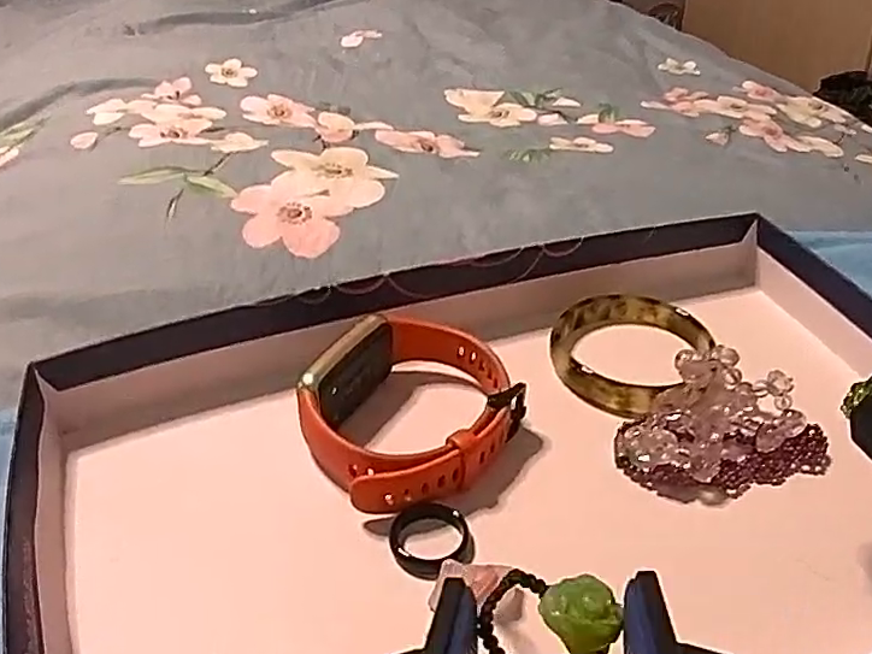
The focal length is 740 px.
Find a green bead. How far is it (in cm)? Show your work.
Position in the image: (582, 612)
Edges: (558, 583), (609, 646)
Apparent size = √((609 - 558)² + (646 - 583)²) = 81 px
True size ≈ 1.4 cm
Distance = focal length · true size / apparent size = 740 · 1.4 / 81 = 12.8 cm
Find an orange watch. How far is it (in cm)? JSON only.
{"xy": [381, 482], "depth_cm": 19.7}
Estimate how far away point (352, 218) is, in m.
0.459
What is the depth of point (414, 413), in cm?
24.1
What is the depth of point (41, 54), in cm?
74.3
